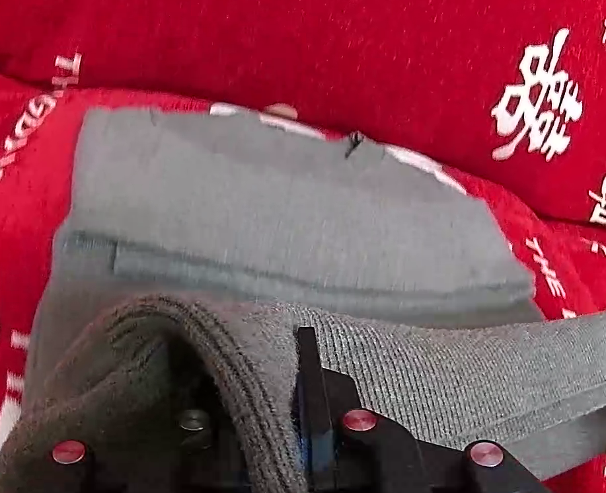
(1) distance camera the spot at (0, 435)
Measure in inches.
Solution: 5.7 inches
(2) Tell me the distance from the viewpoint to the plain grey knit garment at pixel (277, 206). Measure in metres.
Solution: 0.319 metres
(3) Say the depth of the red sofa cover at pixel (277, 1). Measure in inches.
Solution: 13.4 inches
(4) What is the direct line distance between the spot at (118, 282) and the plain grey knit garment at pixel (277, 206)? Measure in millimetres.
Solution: 141 millimetres
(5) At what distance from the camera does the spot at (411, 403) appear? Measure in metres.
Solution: 0.133 metres
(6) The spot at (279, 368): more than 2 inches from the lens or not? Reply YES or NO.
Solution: YES
